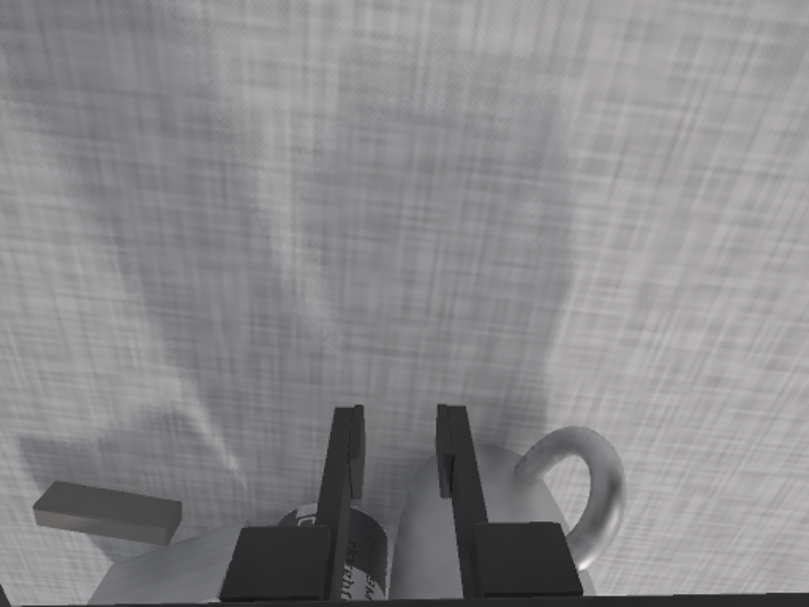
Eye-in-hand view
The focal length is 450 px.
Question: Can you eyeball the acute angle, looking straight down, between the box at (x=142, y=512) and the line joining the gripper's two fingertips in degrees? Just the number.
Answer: 12

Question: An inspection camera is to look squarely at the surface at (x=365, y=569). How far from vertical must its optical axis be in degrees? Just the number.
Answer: 90

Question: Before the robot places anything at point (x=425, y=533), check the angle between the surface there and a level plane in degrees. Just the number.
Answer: 87

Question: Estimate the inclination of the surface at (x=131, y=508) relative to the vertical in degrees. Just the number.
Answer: 0

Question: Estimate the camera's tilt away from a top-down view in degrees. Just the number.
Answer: 26

